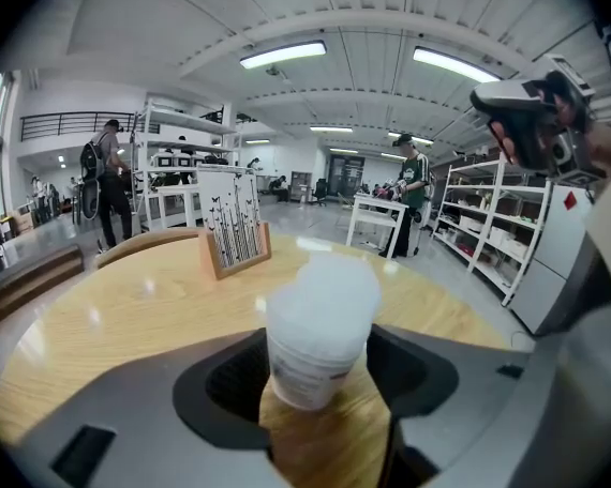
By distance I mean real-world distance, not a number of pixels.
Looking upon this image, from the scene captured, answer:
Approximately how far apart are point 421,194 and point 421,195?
0.015m

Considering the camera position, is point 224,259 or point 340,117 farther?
point 340,117

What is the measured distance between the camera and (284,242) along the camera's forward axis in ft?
1.149

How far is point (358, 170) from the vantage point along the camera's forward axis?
5123 mm

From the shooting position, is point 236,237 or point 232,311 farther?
point 236,237

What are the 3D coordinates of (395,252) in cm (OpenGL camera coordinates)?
(140.8, -12.1, -233.0)

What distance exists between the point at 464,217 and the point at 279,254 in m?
3.833

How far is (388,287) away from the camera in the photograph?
0.225 meters

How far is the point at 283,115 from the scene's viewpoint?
407.7 cm

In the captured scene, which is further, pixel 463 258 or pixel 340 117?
pixel 340 117

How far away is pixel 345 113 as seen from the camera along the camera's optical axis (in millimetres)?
3633

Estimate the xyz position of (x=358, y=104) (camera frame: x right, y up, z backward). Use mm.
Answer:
(1184, 3305, -3010)

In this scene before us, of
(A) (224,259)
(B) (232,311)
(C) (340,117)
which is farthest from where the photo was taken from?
(C) (340,117)

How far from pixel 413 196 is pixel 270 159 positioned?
5.189 meters

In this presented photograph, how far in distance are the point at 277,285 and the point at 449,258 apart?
3571 mm

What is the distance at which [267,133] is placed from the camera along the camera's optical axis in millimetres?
5218

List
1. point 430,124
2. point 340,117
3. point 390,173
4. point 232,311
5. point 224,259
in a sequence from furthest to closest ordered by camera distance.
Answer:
point 390,173 → point 340,117 → point 430,124 → point 224,259 → point 232,311

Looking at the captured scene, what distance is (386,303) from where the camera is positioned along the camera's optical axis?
0.190 metres

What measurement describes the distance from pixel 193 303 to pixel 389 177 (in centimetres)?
609.3

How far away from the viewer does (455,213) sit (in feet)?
10.326

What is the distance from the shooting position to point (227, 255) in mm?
213

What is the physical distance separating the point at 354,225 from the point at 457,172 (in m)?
3.738

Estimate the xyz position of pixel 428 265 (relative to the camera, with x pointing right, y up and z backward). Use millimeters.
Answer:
(1849, -323, -2052)
